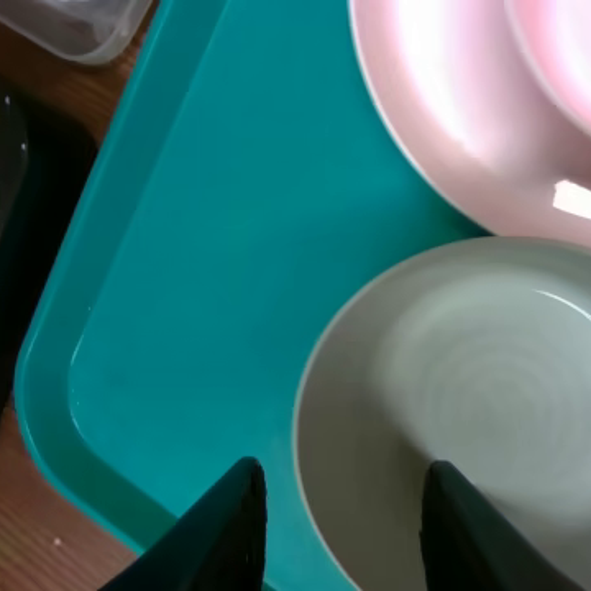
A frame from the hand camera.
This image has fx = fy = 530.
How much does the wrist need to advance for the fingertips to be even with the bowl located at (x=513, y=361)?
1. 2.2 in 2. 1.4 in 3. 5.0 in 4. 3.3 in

4

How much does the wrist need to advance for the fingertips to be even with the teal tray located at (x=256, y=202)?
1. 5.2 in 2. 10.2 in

1

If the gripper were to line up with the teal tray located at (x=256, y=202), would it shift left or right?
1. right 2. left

2

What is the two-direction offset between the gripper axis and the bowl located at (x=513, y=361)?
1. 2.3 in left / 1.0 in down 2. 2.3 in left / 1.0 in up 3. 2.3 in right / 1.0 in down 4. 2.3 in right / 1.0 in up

3

